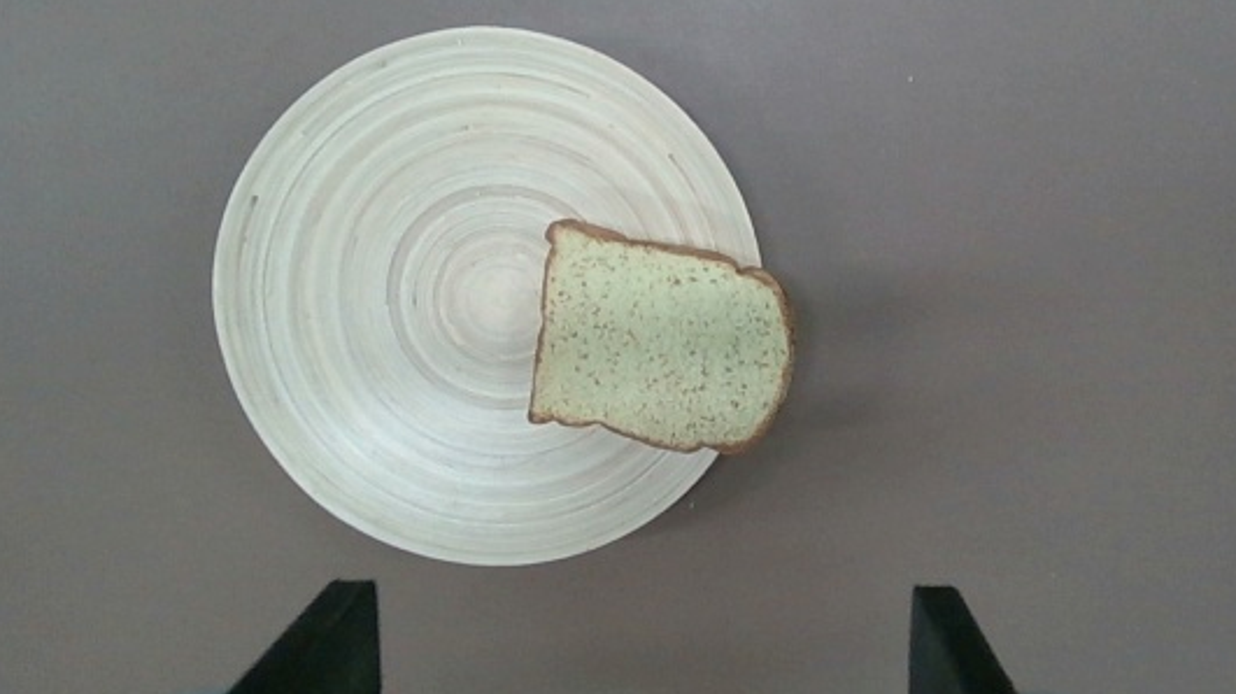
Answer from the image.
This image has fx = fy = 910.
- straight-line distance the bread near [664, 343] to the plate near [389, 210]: 6.7in.
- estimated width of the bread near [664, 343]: 5.5in.
